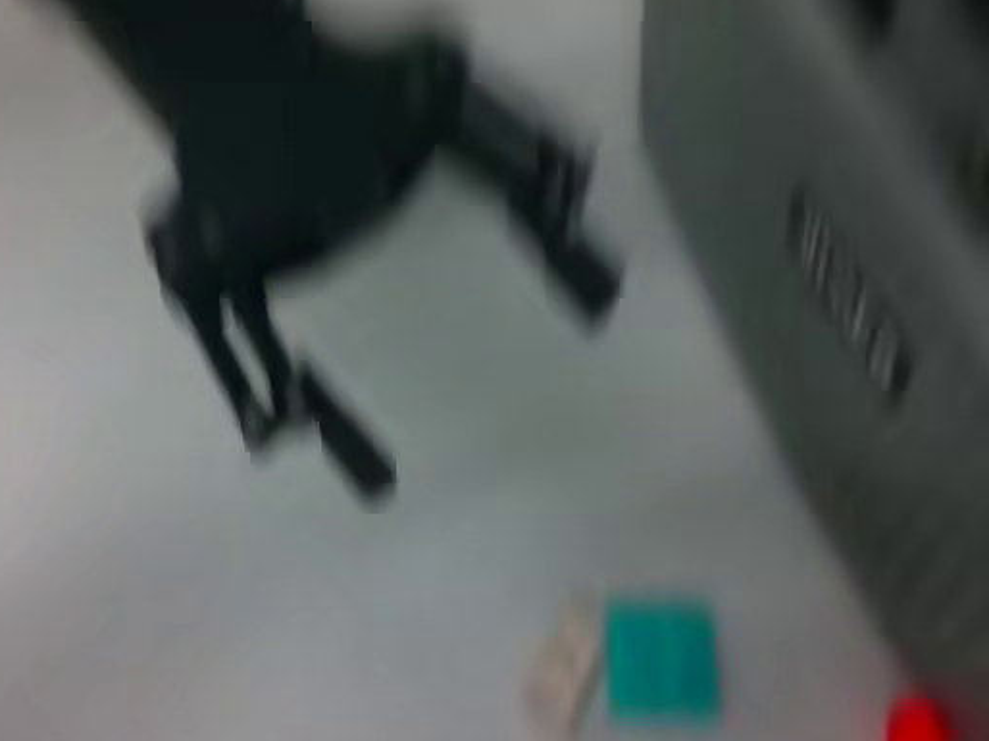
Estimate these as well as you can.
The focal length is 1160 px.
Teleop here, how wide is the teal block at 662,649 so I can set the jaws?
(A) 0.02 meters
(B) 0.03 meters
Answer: (B)
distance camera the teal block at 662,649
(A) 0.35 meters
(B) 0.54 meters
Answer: (A)
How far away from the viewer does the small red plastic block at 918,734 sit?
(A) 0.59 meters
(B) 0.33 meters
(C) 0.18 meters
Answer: (B)
